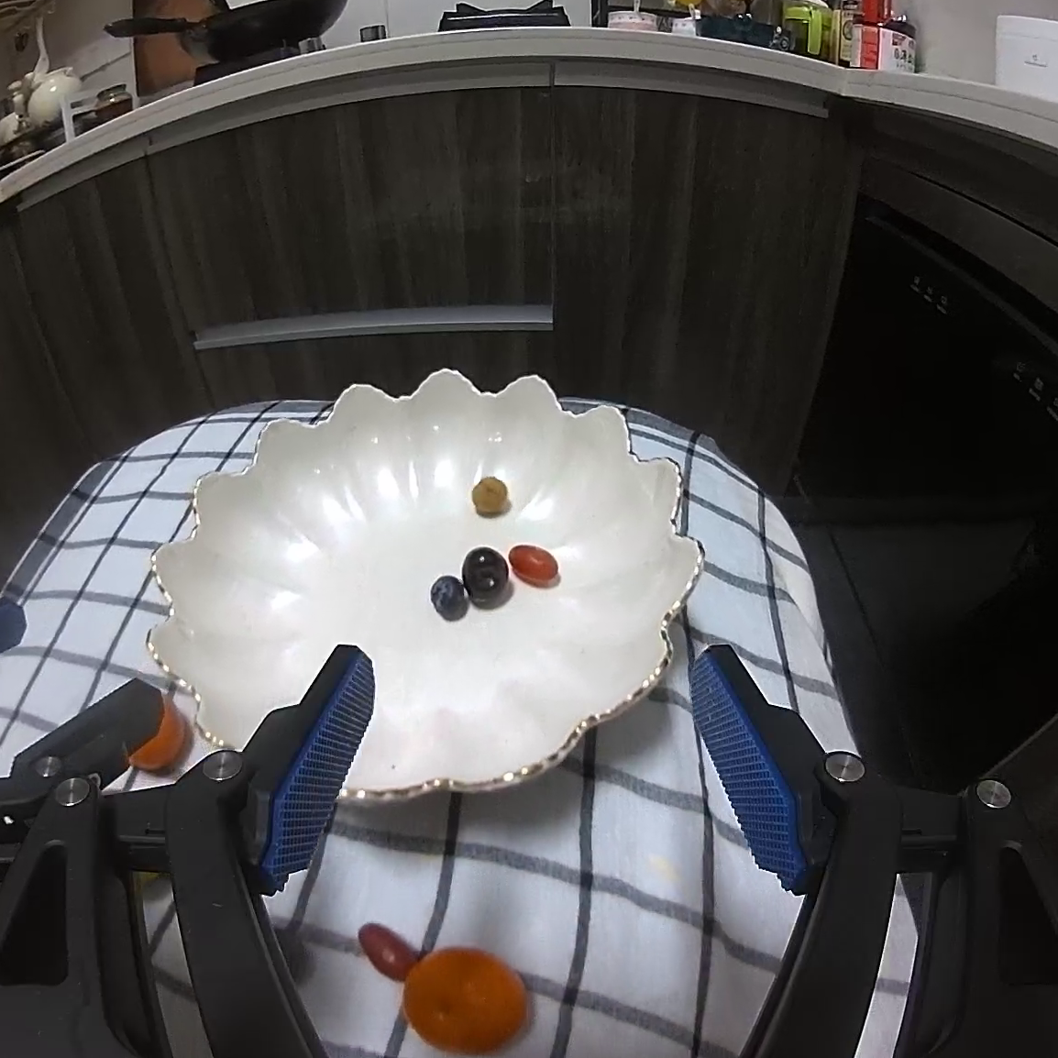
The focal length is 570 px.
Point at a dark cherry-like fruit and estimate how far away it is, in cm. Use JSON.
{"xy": [486, 572], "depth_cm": 29.7}
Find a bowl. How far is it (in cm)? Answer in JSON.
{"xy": [318, 547], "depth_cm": 34.2}
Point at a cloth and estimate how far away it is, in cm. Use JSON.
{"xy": [613, 878], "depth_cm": 19.7}
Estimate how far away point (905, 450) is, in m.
0.54
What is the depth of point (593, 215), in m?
0.66
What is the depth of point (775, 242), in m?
0.66
